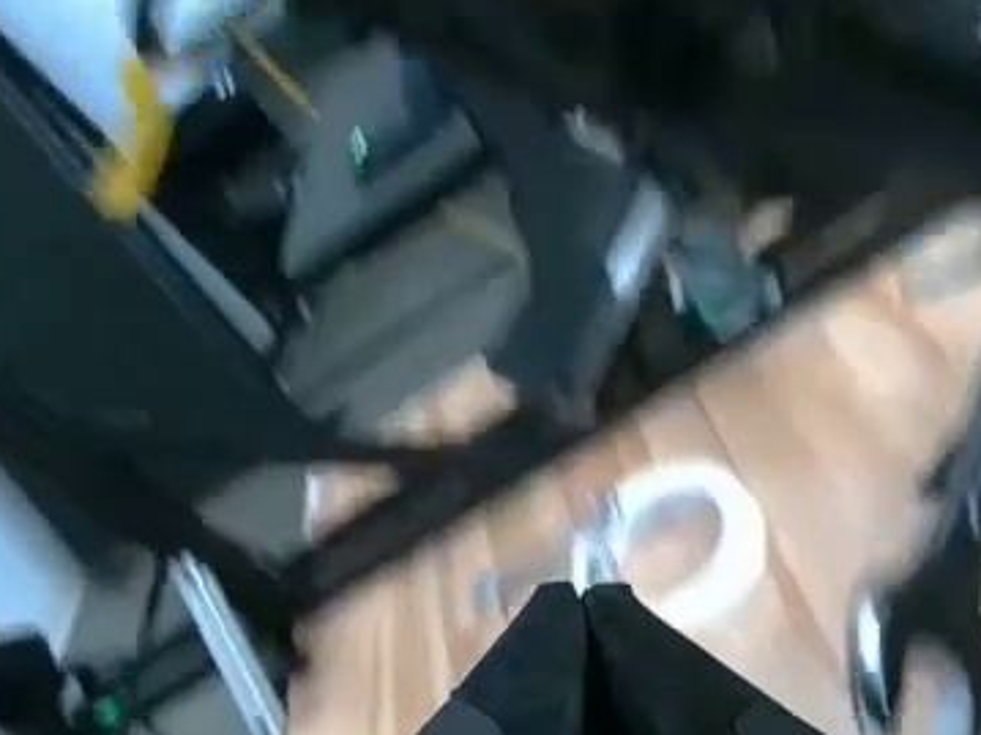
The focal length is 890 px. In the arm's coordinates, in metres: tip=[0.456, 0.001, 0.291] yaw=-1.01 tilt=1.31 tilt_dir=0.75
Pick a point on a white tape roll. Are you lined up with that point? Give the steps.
White tape roll: pixel (684, 482)
Spot straight below the gripper: below the image
Offset right in the image ~ -0.068 m
Offset up in the image ~ 0.331 m
Image right, in the arm's axes = (cos(yaw), sin(yaw)) = (cos(-1.01), sin(-1.01)) = (0.532, -0.847)
Image up, in the arm's axes = (-sin(yaw), cos(yaw)) = (0.847, 0.532)
Move = offset right * image right + offset up * image up = -0.068 * (0.532, -0.847) + 0.331 * (0.847, 0.532) = (0.244, 0.234) m
New position = tip + move = (0.456, 0.001) + (0.244, 0.234) = (0.700, 0.235) m
Distance to move = sqrt(0.244**2 + 0.234**2) = 0.338 m
Lined up (within 0.02 m)? 0.338 >= 0.02, so no
